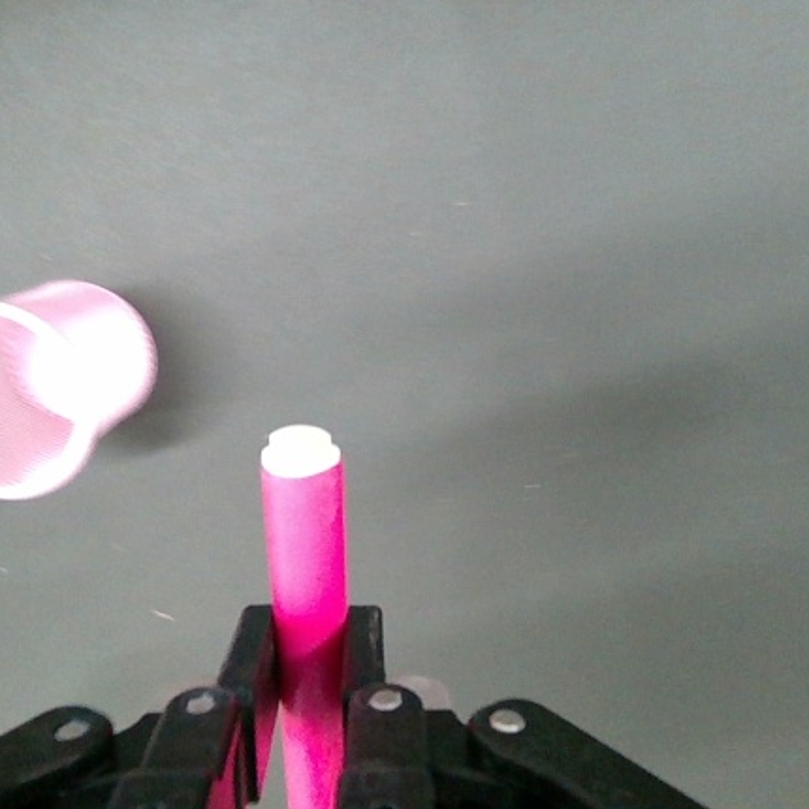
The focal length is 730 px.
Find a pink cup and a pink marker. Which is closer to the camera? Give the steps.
Pink cup: pixel (15, 394), depth ≈ 40.5 cm
Pink marker: pixel (305, 557), depth ≈ 14.0 cm
Comparison: 14.0 < 40.5
Closer to the camera: pink marker
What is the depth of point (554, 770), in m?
0.10
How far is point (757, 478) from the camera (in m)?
0.41
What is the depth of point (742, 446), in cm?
40.1
